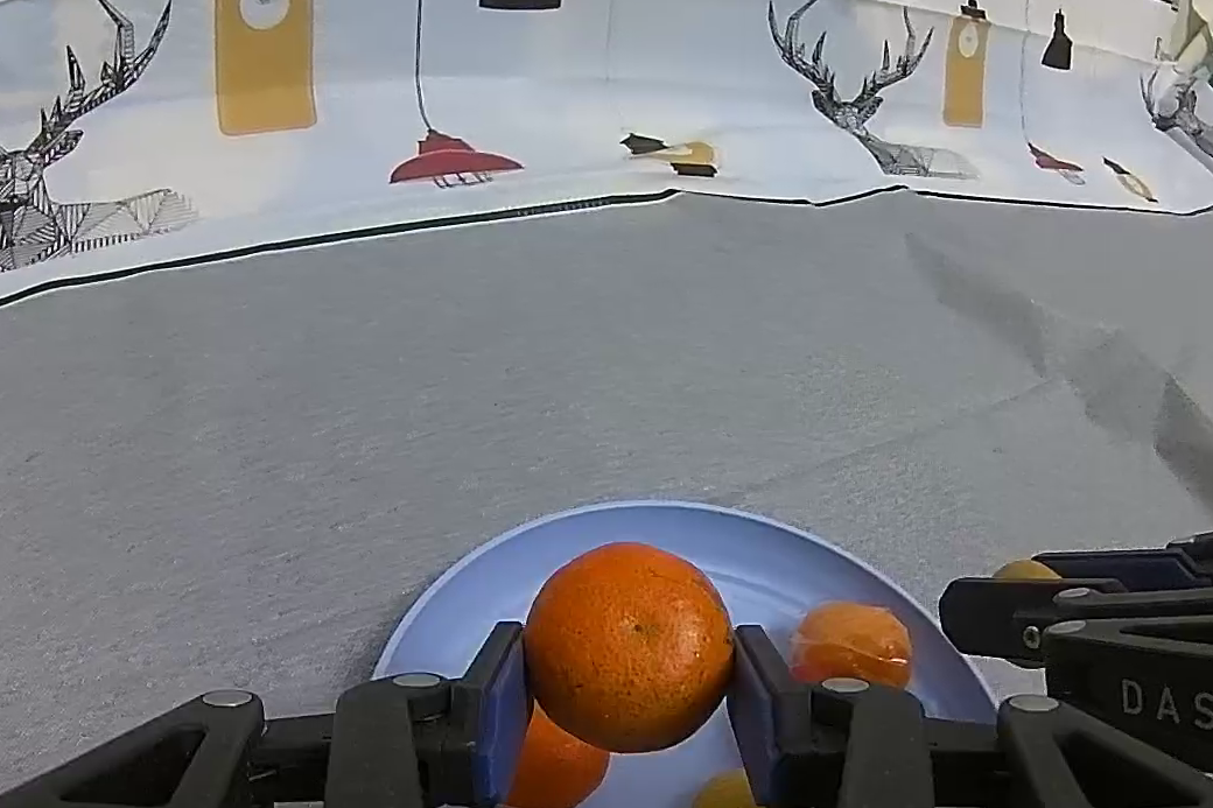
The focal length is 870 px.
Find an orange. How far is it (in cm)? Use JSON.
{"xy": [629, 641], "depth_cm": 13.6}
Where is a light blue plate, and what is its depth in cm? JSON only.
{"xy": [771, 573], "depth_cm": 30.8}
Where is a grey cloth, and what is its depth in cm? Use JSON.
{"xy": [13, 531], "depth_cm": 25.2}
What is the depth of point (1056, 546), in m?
0.37
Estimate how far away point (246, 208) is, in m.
0.42
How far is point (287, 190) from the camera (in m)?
0.44
